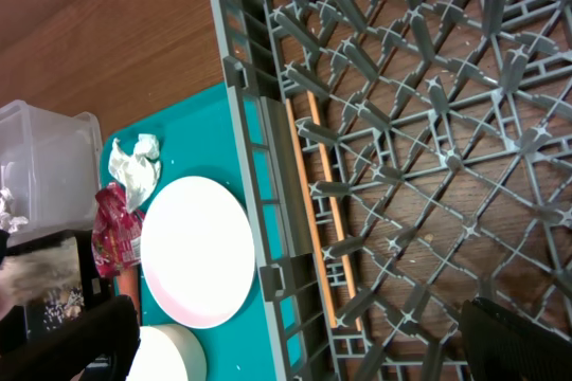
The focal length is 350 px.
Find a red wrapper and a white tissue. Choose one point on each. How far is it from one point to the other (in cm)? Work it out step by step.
Red wrapper: pixel (118, 225), depth ≈ 48.9 cm
White tissue: pixel (135, 170), depth ≈ 46.2 cm
Gap across the image ≈ 8.6 cm
Depth gap = 48.9 - 46.2 = 2.7 cm
Distance = √(gap across the image² + depth gap²) = √(8.6² + 2.7²) = 9.0 cm
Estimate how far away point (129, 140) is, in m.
0.513
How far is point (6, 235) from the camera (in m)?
0.363
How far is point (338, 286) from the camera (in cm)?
34.7
